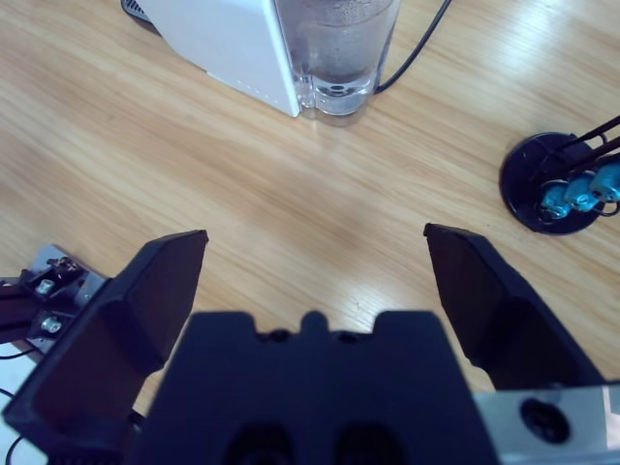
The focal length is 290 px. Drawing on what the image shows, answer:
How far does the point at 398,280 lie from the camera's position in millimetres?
311

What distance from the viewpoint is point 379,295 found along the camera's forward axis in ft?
1.020

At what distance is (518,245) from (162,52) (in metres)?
0.472

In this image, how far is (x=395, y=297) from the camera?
310 millimetres

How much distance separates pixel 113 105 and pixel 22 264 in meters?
0.226

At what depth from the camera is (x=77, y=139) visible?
350 millimetres

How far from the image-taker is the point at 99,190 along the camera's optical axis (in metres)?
0.343

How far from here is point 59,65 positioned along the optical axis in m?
0.361

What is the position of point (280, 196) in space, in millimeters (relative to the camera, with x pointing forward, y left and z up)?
(327, 42, 56)

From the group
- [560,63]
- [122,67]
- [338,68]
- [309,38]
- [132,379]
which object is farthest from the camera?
[122,67]

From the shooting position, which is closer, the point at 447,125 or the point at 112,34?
the point at 447,125

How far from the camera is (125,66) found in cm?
35.3

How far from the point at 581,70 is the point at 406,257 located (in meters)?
0.292

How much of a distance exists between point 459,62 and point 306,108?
18.2cm

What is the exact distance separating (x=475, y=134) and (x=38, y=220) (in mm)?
526

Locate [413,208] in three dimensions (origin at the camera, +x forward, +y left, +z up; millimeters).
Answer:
(316, -105, 40)

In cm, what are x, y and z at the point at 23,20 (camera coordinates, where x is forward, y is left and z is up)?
(37.2, 41.5, 31.8)

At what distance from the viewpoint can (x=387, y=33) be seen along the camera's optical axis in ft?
0.742

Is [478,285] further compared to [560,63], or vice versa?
[560,63]

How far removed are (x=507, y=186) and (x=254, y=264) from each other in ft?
0.934

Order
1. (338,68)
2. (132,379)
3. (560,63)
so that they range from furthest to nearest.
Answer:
(560,63) > (338,68) > (132,379)

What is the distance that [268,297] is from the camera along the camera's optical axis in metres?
0.318

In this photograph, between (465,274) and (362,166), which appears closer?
(465,274)
